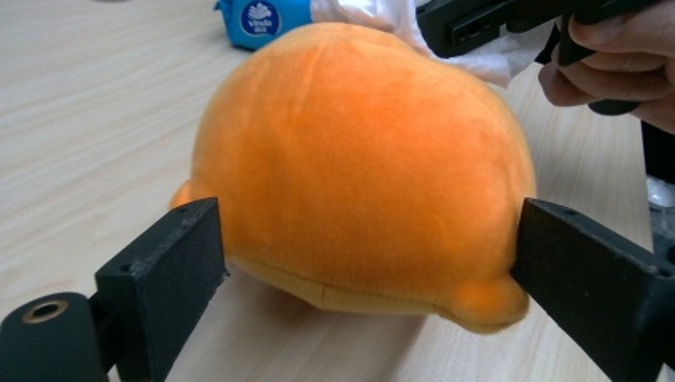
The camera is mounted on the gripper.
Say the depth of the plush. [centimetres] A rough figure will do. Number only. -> 9
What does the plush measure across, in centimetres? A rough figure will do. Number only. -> 9
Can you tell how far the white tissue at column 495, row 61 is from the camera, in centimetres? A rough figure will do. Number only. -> 14
